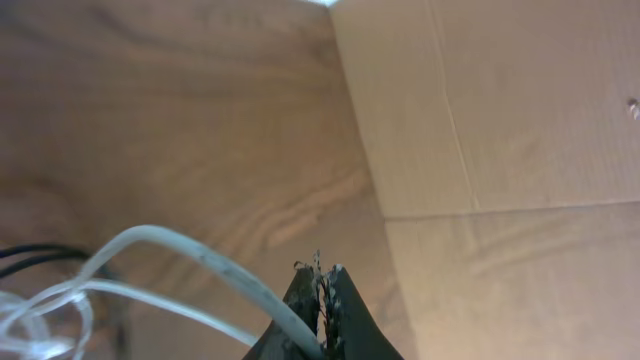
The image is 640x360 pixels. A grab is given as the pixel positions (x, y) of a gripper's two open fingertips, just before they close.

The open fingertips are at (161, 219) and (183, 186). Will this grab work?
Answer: No

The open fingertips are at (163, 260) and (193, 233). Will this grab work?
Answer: Yes

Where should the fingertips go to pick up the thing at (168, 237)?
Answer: [[136, 222], [195, 253]]

